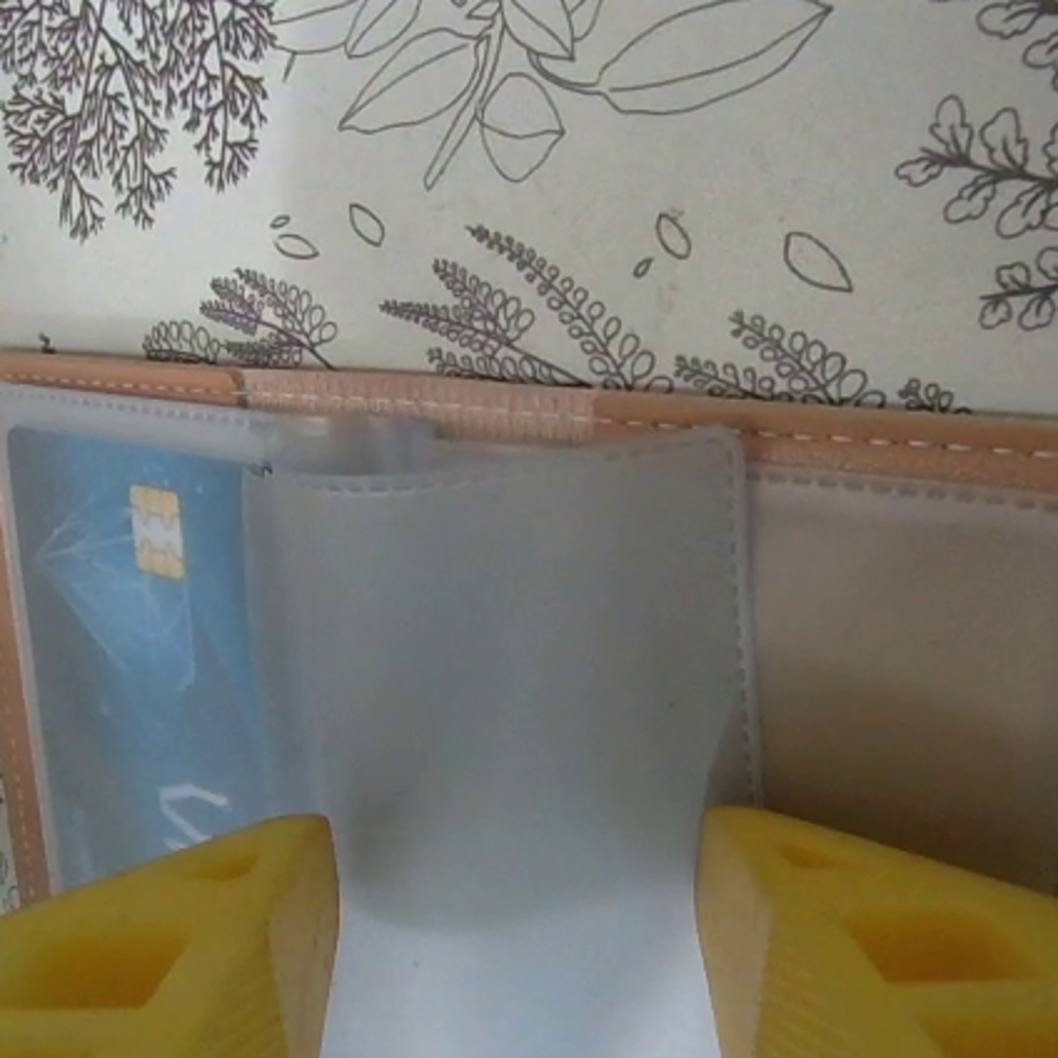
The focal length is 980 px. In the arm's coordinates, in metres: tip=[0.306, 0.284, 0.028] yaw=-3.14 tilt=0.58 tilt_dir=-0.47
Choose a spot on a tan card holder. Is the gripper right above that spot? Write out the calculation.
Tan card holder: at (1024, 625)
Where the gripper would land: (540, 837)
Error right in the picture ≈ 0.041 m
Error up in the picture ≈ 0.025 m
Picture right, in the arm's axes = (cos(yaw), sin(yaw)) = (cos(-3.14), sin(-3.14)) = (-1.000, -0.002)
Picture up, in the arm's axes = (-sin(yaw), cos(yaw)) = (0.002, -1.000)
Move = error right × picture right + error up × picture up = 0.041 × (-1.000, -0.002) + 0.025 × (0.002, -1.000) = (-0.041, -0.025) m
Target = tip + move = (0.306, 0.284) + (-0.041, -0.025) = (0.265, 0.259) m
Length of the move = √((-0.041)² + (-0.025)²) = 0.048 m
Lined up (within 0.02 m)? 0.048 ≥ 0.02, so no
